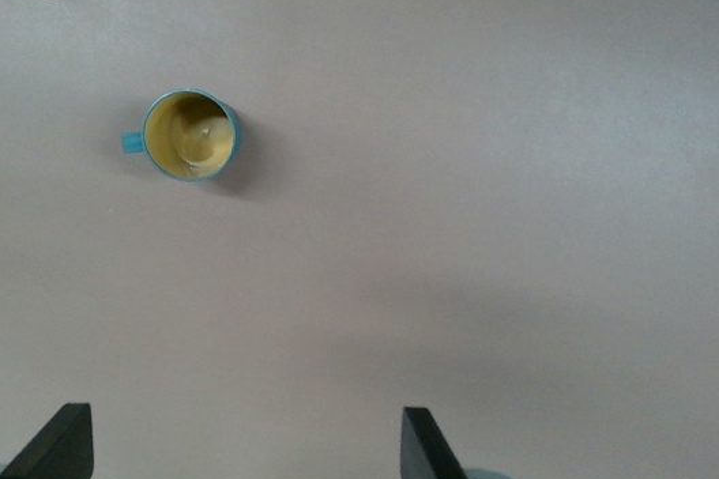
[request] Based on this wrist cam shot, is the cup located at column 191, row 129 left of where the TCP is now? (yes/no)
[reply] Yes.
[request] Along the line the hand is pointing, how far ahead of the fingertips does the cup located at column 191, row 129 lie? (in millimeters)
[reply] 412 millimeters.
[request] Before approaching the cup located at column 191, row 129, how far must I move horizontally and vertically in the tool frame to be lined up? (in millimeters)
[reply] 86 millimeters to the left; 116 millimeters up.
